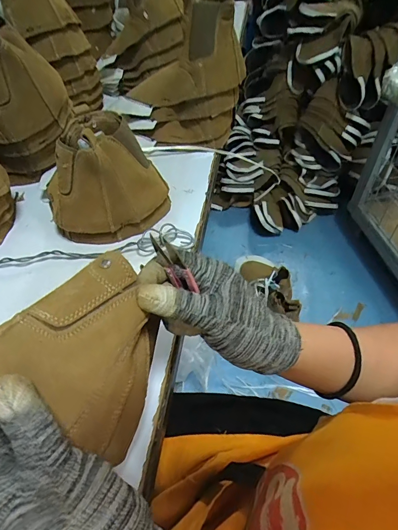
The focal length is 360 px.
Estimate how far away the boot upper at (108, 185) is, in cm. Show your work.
Endpoints: (108, 111), (108, 243)
Actual size ≈ 18.4 cm
Size in pixels = 243 − 111 = 132 px
Depth = focal length × actual size / size in pixels = 360 × 18.4 / 132 = 50.2 cm
